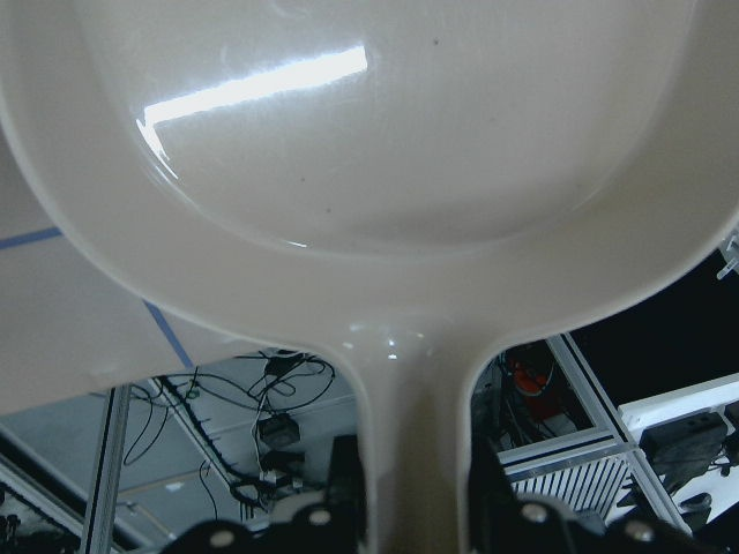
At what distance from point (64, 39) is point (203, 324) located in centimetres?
10.5

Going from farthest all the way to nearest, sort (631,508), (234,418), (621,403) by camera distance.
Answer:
(234,418) → (631,508) → (621,403)

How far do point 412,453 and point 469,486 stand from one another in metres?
0.017

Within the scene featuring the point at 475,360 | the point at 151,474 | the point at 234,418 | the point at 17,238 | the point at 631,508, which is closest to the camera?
the point at 475,360

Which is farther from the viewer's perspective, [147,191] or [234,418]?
[234,418]

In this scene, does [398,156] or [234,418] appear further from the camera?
[234,418]

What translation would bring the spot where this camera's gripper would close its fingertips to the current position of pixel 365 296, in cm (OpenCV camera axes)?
(-1.4, -5.1, 2.9)

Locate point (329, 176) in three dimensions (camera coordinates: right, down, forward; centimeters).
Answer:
(-1.6, -3.7, 19.7)

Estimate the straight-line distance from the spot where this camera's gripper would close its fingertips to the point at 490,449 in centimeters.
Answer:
2.7

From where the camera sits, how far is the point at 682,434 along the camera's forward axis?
1.188 metres

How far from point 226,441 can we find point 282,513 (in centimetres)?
202.8

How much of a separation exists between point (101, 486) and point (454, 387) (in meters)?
1.283

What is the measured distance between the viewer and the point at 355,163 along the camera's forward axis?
19.7 cm

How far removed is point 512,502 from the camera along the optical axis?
117 mm

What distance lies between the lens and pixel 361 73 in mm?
188

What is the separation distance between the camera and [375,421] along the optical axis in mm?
146

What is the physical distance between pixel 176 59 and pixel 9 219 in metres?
0.385

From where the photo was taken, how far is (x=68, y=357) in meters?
0.607

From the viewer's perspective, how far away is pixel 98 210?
0.532 ft

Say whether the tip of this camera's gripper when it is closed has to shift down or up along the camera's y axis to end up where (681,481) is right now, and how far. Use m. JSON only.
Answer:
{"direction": "down", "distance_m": 0.452}

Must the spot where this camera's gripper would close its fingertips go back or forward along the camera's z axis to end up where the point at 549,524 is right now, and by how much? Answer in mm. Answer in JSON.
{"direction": "back", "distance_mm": 52}

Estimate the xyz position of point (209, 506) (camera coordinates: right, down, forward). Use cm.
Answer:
(-70.0, 98.8, 231.2)

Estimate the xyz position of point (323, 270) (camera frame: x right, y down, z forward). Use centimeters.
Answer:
(-1.8, -0.2, 19.8)

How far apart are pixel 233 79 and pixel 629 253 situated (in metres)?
0.144

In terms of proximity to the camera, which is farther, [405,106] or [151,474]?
[151,474]

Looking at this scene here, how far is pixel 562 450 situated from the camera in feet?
3.596

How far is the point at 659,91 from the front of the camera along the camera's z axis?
0.623 feet
